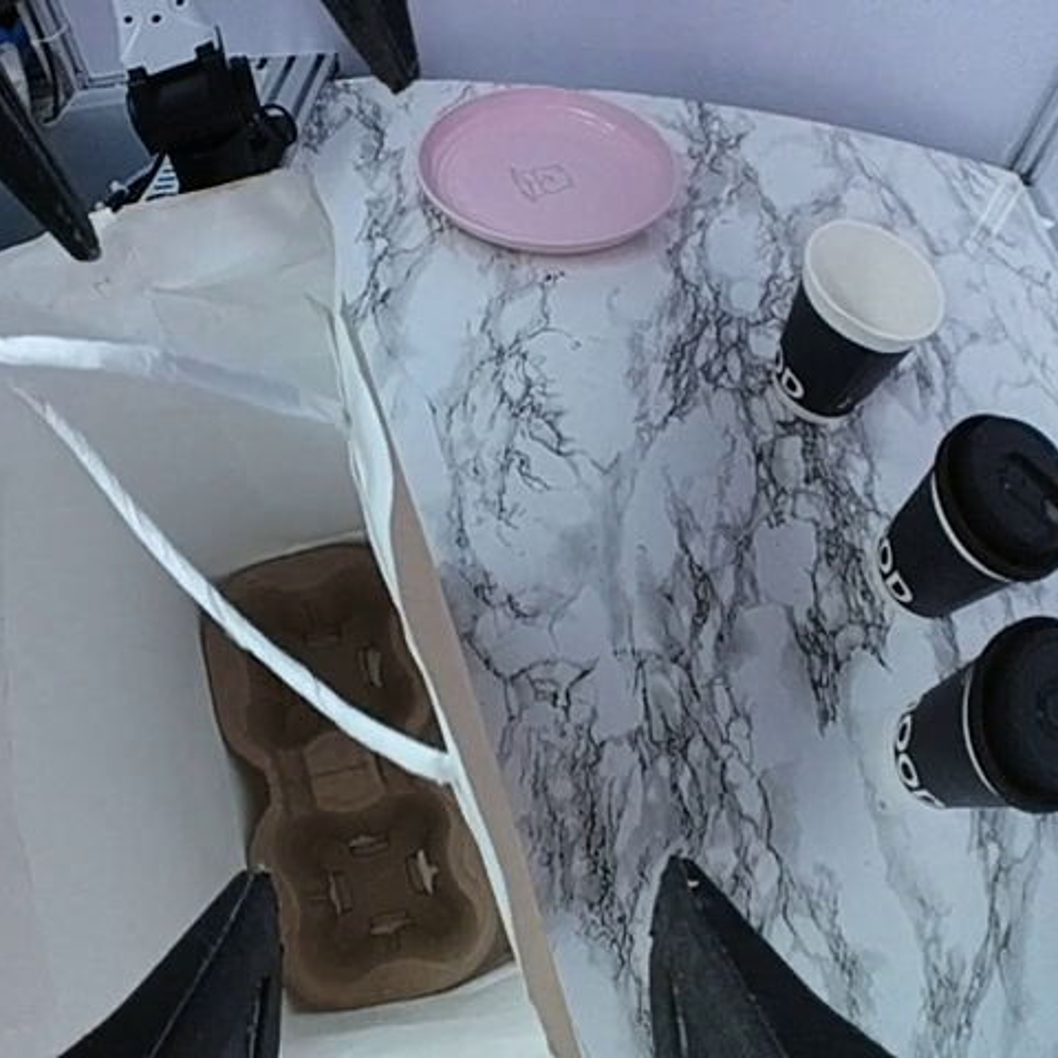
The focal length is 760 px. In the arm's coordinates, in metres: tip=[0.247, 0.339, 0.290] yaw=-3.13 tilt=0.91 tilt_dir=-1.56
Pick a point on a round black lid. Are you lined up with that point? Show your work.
Round black lid: at (1012, 501)
Going straight down, the gripper lands at: (463, 881)
Error right in the image ≈ 0.261 m
Error up in the image ≈ 0.139 m
Image right, in the arm's axes = (cos(yaw), sin(yaw)) = (cos(-3.13), sin(-3.13)) = (-1.000, -0.012)
Image up, in the arm's axes = (-sin(yaw), cos(yaw)) = (0.012, -1.000)
Move = error right * image right + error up * image up = 0.261 * (-1.000, -0.012) + 0.139 * (0.012, -1.000) = (-0.259, -0.142) m
Target = tip + move = (0.247, 0.339) + (-0.259, -0.142) = (-0.012, 0.197) m
Distance to move = sqrt((-0.259)^2 + (-0.142)^2) = 0.295 m
Lined up (within 0.02 m)? 0.295 >= 0.02, so no
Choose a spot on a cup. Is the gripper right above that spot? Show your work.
Cup: at (869, 298)
Going straight down, the gripper lands at: (463, 881)
Error right in the image ≈ 0.232 m
Error up in the image ≈ 0.277 m
Image right, in the arm's axes = (cos(yaw), sin(yaw)) = (cos(-3.13), sin(-3.13)) = (-1.000, -0.012)
Image up, in the arm's axes = (-sin(yaw), cos(yaw)) = (0.012, -1.000)
Move = error right * image right + error up * image up = 0.232 * (-1.000, -0.012) + 0.277 * (0.012, -1.000) = (-0.229, -0.280) m
Target = tip + move = (0.247, 0.339) + (-0.229, -0.280) = (0.018, 0.059) m
Distance to move = sqrt((-0.229)^2 + (-0.280)^2) = 0.362 m
Lined up (within 0.02 m)? 0.362 >= 0.02, so no
